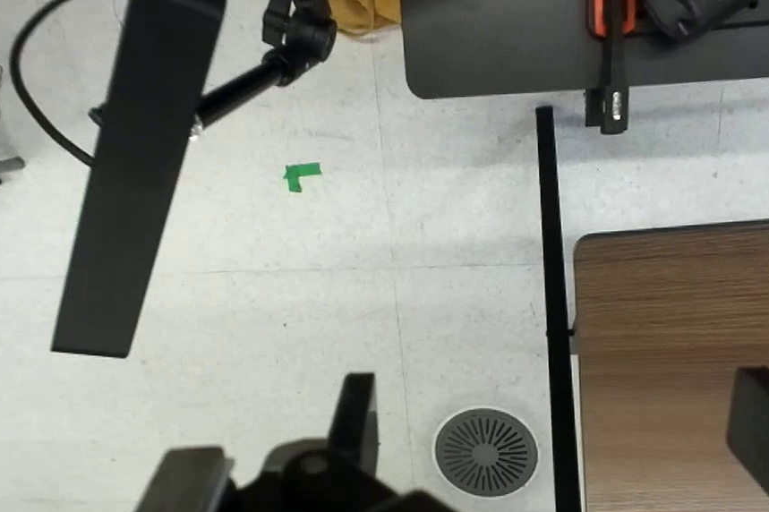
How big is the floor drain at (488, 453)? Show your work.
True size ≈ 25.0 cm
Edges: (434, 453), (536, 453)
Apparent size = 536 − 434 = 102 px
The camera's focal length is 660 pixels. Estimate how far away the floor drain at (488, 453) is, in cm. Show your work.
Depth = focal length × true size / apparent size = 660 × 25.0 / 102 = 161.8 cm
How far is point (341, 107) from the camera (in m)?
1.317
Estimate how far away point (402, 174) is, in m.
1.355
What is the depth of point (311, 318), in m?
1.514
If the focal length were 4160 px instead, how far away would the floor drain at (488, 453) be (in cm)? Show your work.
Depth = focal length × true size / apparent size = 4160 × 25.0 / 102 = 1019.6 cm
